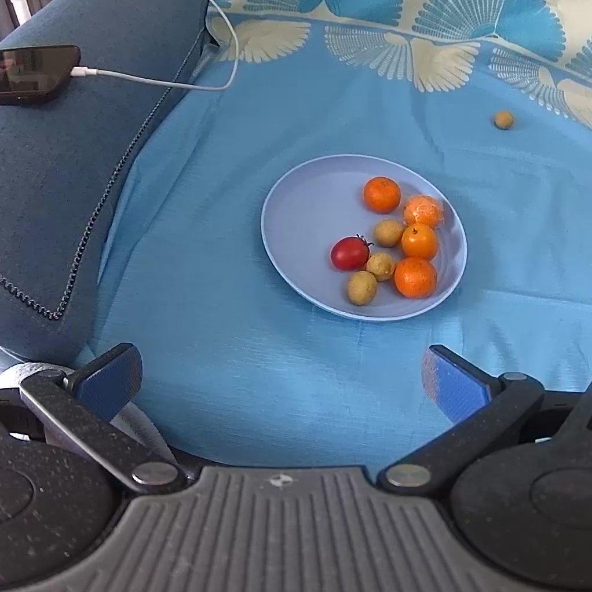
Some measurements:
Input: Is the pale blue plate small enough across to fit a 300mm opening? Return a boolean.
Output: True
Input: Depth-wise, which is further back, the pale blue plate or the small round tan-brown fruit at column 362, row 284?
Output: The pale blue plate
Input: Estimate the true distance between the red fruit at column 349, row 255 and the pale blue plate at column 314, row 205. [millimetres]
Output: Approx. 78mm
